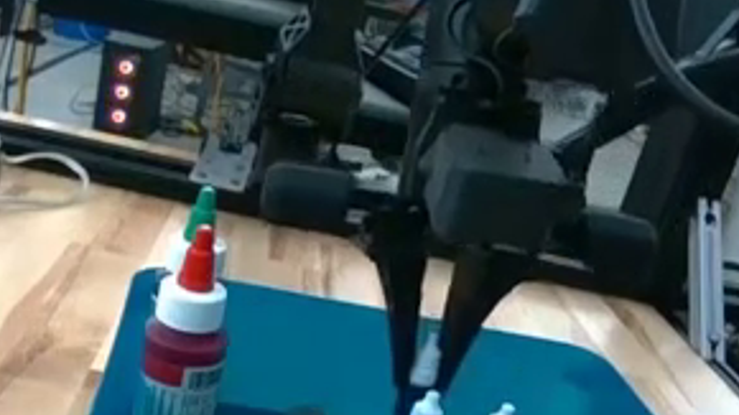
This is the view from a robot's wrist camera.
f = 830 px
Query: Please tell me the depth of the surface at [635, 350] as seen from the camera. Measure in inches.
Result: 29.2 in
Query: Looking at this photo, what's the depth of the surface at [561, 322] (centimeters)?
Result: 75.6 cm
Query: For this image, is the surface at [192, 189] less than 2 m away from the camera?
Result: yes
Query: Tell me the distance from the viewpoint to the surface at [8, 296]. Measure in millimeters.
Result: 551 mm
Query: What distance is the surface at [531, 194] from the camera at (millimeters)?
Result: 341 mm
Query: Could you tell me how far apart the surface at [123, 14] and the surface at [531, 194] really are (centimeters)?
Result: 102.8 cm
